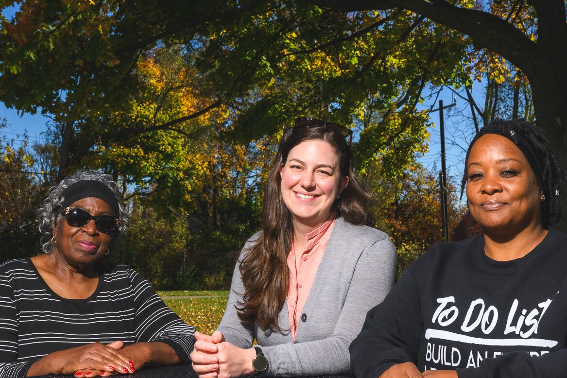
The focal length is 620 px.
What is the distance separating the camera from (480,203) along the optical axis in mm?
2263

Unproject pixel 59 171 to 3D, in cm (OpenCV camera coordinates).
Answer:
(-855, -65, 2377)

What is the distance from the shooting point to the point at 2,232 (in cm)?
2441

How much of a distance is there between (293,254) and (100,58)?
560cm

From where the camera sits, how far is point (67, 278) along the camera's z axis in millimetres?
3271

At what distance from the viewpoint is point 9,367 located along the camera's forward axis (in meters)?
2.74

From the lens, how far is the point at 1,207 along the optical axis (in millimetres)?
28521

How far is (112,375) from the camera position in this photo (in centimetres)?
248

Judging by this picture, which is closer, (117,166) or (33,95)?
(33,95)

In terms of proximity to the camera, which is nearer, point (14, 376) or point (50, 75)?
point (14, 376)

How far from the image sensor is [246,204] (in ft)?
108

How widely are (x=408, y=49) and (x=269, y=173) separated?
8117 mm

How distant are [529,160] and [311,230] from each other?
1.14 metres

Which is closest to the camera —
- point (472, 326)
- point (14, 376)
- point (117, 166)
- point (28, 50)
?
point (472, 326)

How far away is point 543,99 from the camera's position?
23.2 feet

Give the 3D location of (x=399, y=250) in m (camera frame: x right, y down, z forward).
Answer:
(6.03, 3.22, 31.81)

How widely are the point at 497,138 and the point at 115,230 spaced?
208 cm

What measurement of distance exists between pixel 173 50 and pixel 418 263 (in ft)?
98.1

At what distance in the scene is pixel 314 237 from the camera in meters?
3.00

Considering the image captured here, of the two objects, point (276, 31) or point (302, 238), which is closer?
point (302, 238)

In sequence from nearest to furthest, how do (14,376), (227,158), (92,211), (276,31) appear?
1. (14,376)
2. (92,211)
3. (276,31)
4. (227,158)

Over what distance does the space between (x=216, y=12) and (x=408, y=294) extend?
6984mm

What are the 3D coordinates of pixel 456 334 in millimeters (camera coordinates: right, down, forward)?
(594, 498, 2083)
